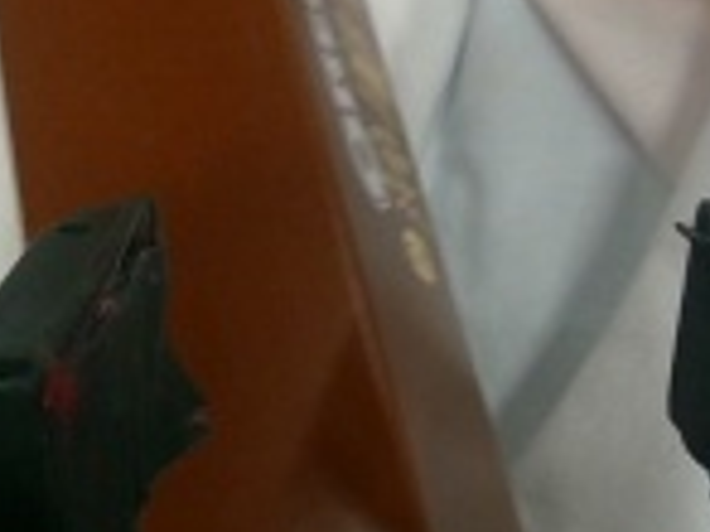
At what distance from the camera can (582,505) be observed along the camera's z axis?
0.167 m

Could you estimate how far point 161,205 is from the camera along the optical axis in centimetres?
14.4

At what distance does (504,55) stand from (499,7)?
0.011 meters

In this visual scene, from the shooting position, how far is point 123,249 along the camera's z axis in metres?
0.091

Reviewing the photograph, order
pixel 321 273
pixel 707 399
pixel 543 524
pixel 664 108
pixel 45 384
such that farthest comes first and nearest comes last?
pixel 664 108, pixel 543 524, pixel 321 273, pixel 707 399, pixel 45 384

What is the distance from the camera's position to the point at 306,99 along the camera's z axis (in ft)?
0.459

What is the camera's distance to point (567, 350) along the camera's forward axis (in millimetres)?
199

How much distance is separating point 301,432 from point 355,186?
0.116 feet

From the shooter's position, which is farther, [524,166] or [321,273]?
[524,166]

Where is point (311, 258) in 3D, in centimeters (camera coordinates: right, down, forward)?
(-0.6, -0.1, 13.3)

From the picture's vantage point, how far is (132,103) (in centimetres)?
14.9

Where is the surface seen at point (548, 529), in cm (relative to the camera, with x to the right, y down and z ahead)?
(3.1, 4.2, 16.9)

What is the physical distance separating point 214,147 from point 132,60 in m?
0.021

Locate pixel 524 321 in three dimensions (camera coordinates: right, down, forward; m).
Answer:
(0.033, 0.011, 0.204)

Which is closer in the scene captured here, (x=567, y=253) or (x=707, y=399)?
(x=707, y=399)

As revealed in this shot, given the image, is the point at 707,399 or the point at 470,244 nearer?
the point at 707,399

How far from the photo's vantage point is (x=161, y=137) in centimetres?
14.6

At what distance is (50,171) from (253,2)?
0.038 meters

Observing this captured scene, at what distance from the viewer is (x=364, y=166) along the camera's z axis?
0.495 feet

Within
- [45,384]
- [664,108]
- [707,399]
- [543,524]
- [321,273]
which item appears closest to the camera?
[45,384]

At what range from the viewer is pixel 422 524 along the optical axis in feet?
0.395

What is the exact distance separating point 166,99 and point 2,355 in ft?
0.259

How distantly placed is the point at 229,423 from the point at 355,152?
0.043m
